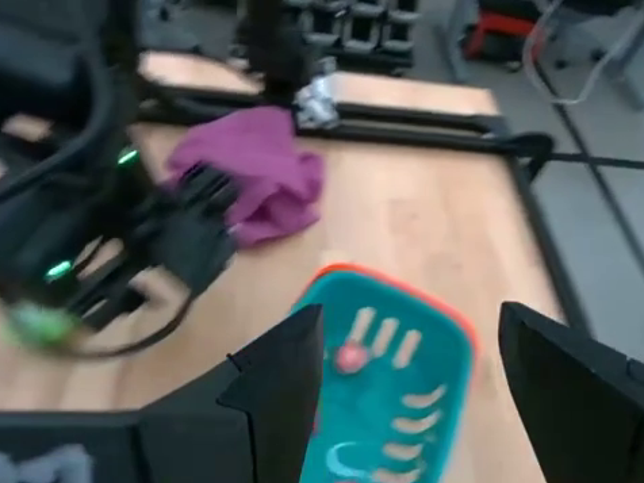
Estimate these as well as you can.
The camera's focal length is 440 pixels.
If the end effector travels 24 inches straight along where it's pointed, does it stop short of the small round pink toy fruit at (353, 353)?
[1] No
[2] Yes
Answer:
[1] No
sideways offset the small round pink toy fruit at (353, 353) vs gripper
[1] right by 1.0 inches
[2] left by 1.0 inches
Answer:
[2] left by 1.0 inches
